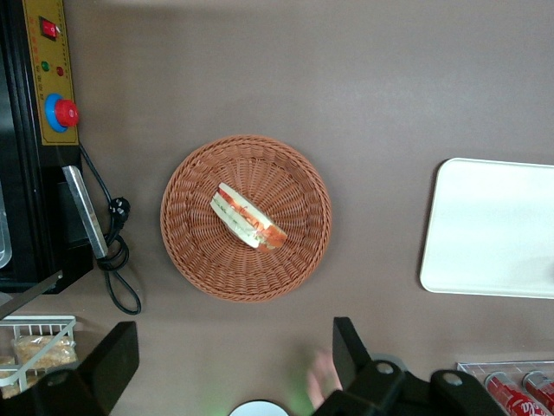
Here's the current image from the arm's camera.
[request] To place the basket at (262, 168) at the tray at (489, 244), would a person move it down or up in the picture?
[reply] down
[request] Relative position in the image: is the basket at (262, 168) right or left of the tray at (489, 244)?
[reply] left
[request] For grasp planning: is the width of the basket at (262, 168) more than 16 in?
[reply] nope
